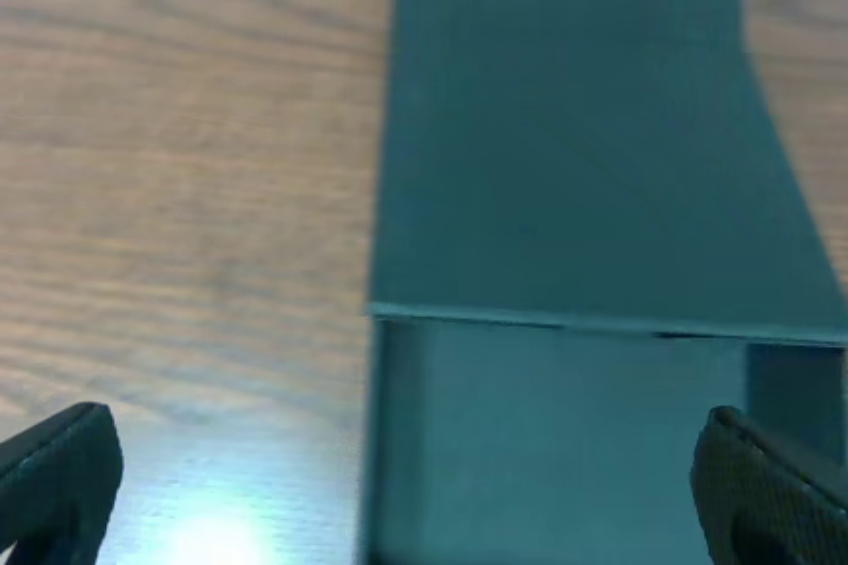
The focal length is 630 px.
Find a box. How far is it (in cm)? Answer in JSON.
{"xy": [604, 292], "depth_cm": 26.4}
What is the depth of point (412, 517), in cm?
31.7
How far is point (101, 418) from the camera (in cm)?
9.3
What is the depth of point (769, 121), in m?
0.329
